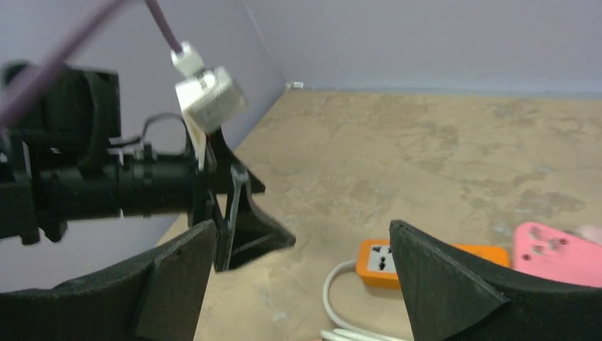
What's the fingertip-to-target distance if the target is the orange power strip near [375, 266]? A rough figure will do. 24 cm
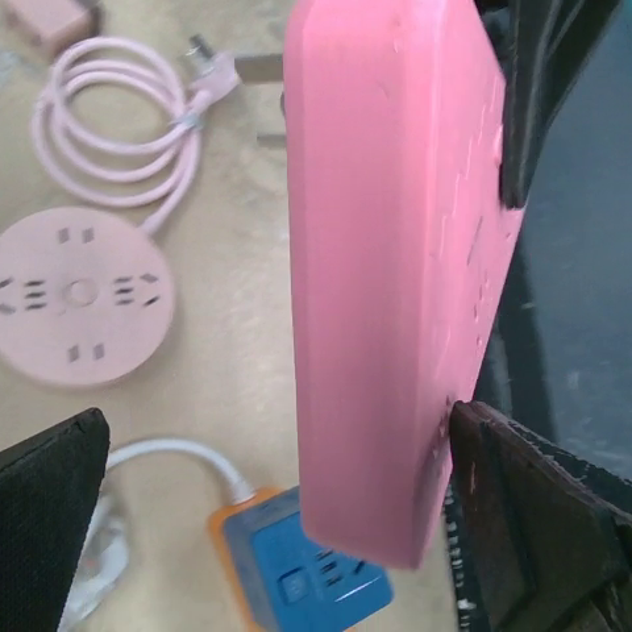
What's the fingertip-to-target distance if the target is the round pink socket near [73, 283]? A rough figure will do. 21 cm
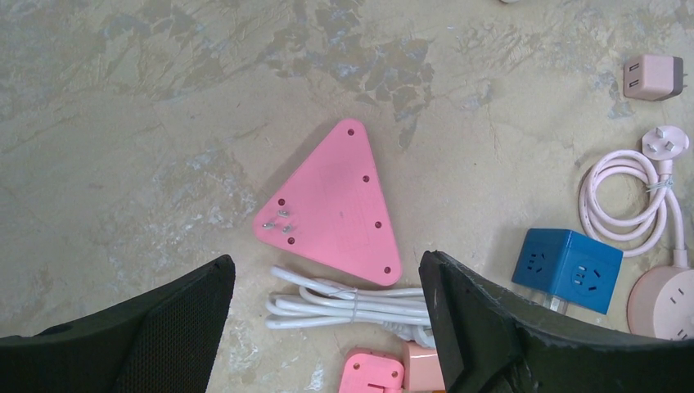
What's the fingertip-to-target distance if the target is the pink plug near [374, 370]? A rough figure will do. 21 cm
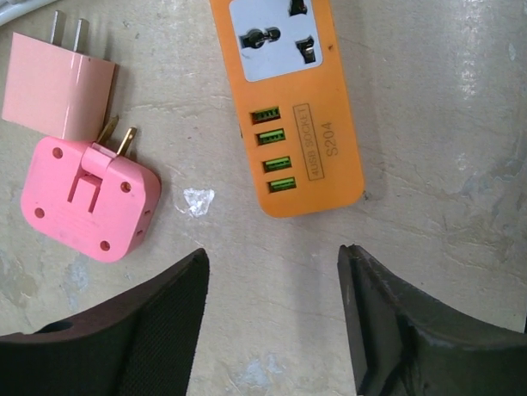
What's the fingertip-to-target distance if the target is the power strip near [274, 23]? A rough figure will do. 9 cm
